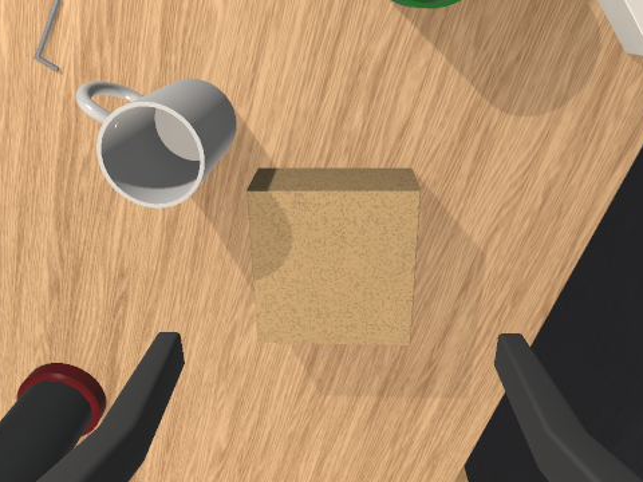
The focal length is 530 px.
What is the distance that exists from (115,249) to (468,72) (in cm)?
35.6

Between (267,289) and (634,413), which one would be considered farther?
(634,413)

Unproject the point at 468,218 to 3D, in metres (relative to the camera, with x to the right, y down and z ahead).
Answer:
(0.132, -0.020, 0.484)

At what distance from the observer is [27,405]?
519 mm

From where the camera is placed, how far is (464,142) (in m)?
0.456

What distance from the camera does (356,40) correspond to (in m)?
0.426

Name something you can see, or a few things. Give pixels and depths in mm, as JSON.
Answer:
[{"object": "mug", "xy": [158, 139], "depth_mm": 456}, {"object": "hex key", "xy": [46, 35], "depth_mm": 430}, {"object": "box", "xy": [334, 255], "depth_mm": 436}]

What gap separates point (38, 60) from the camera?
1.450 ft

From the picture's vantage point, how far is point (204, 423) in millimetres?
595

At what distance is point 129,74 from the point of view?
0.444 metres

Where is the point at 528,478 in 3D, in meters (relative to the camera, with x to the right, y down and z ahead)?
(0.381, 0.437, 0.988)

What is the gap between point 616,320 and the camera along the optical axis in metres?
0.873

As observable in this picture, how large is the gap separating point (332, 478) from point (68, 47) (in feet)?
1.710

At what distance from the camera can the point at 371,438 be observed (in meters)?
0.594

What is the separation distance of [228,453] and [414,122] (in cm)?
42.2

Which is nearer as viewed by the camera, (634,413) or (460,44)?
(460,44)

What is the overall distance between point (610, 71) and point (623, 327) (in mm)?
562
